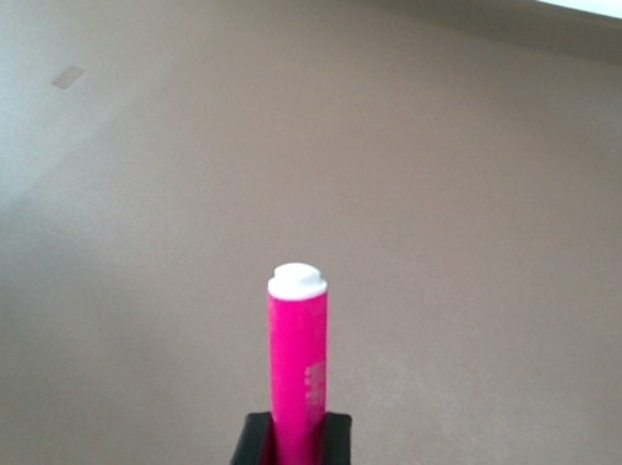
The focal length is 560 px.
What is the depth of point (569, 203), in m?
0.371
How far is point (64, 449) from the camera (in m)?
0.341
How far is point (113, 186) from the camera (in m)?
0.459
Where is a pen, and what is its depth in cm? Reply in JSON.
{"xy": [299, 378], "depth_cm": 13.3}
